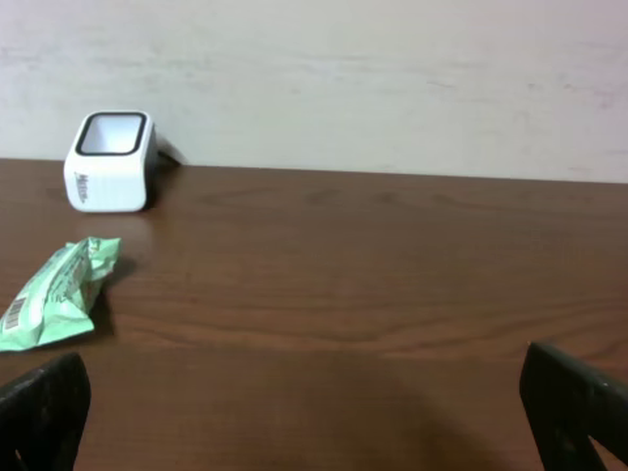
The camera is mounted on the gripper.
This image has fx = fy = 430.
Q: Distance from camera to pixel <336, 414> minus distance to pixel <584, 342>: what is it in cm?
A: I'd say -6.4 centimeters.
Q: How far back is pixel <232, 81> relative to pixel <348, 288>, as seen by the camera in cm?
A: Something like 15.4 centimeters.
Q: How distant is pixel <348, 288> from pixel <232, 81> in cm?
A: 31.8 centimeters or so.
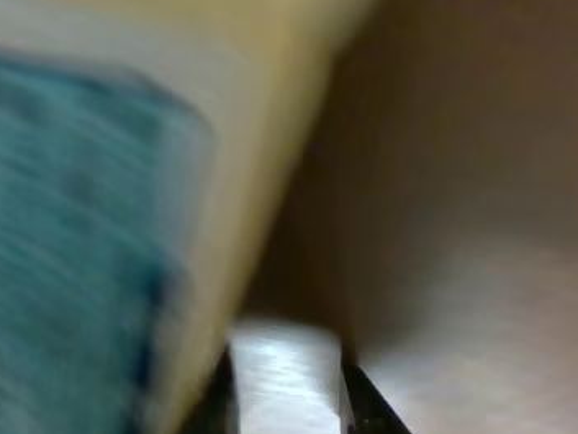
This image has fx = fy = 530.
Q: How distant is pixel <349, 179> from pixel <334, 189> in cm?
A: 0.3 centimeters or so.
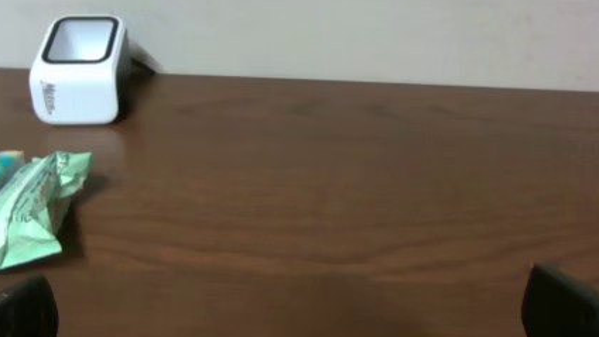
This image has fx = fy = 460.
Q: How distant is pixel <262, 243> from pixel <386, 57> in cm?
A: 34.9 centimeters or so.
